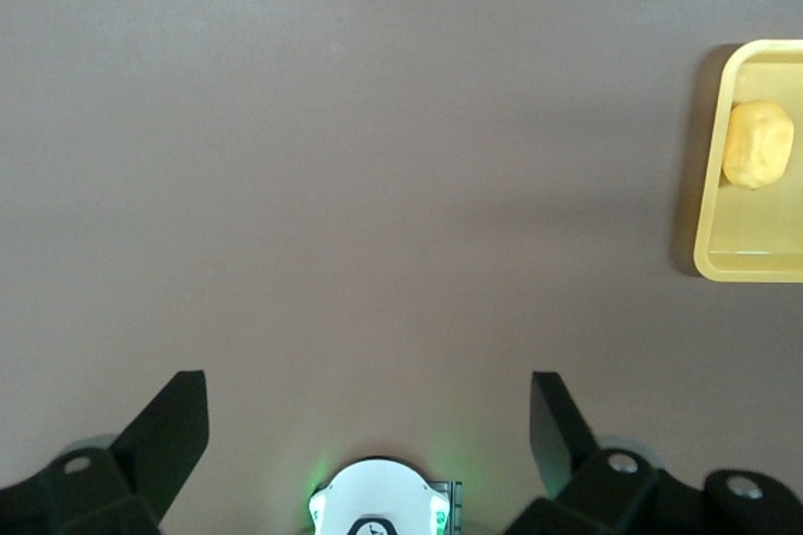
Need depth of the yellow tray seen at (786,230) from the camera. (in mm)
607 mm
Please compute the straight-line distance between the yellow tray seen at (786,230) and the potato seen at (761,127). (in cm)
14.7 cm
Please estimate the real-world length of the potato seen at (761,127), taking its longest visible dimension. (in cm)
8.9 cm
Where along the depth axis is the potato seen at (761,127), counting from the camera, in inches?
21.2 in
